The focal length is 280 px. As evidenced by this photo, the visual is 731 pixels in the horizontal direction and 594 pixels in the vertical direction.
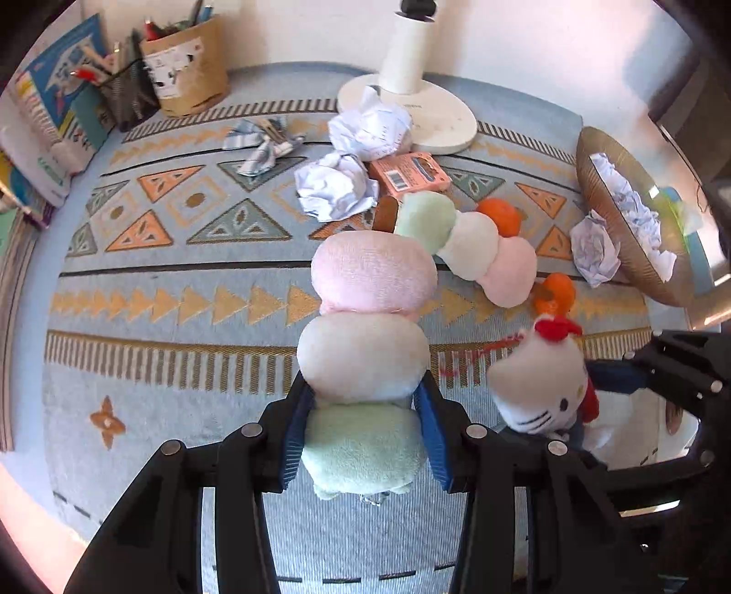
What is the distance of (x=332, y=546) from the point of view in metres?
0.133

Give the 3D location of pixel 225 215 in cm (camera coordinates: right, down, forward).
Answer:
(-10.9, -7.2, 19.5)

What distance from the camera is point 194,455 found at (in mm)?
64

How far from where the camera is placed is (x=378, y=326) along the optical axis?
9.8 centimetres

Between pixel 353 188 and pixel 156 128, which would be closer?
pixel 353 188

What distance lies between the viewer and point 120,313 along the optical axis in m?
0.160

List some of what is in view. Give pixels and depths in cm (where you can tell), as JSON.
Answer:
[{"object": "woven basket", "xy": [608, 215]}, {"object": "pink box", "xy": [409, 176], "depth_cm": 20.1}, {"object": "plush dango skewer", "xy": [366, 320], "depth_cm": 9.9}]

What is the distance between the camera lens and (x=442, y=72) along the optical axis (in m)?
0.274

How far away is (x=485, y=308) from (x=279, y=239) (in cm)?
16.0

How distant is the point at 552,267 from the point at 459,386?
5.90 inches

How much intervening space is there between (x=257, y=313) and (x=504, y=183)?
260 mm

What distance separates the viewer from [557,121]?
0.955 ft

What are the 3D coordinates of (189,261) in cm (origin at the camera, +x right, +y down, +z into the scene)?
(-13.0, -3.4, 18.0)

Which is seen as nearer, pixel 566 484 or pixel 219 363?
pixel 566 484

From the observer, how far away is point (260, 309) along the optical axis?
6.95 inches

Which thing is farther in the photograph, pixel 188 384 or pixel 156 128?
pixel 156 128

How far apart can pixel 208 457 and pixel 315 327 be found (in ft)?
0.187

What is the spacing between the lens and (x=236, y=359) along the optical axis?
165 millimetres
